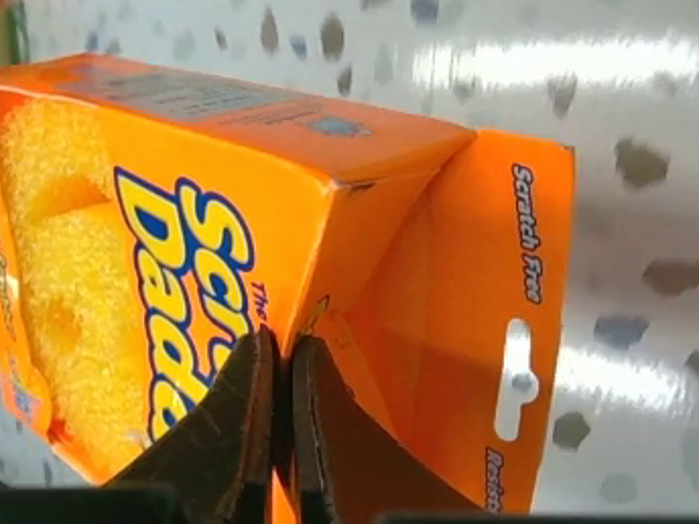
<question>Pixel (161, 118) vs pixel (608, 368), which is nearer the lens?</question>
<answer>pixel (161, 118)</answer>
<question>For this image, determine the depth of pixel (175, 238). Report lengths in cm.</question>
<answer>around 15.4 centimetres</answer>
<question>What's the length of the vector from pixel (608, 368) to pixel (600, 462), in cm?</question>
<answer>around 3.4 centimetres</answer>
